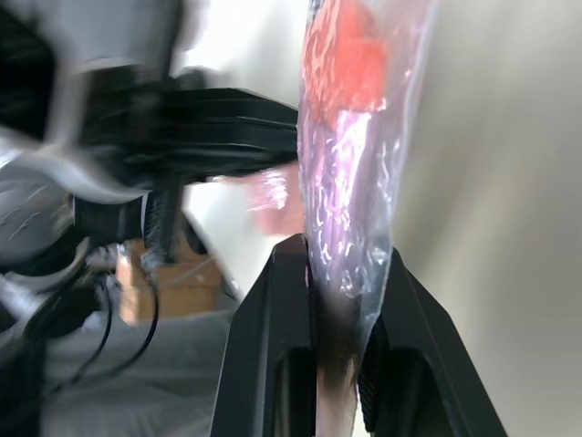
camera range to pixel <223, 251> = 10.2 inches
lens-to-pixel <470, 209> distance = 4.7 inches
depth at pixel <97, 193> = 5.8 inches
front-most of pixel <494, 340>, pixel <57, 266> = pixel <494, 340>
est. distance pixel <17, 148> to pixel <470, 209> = 6.0 inches
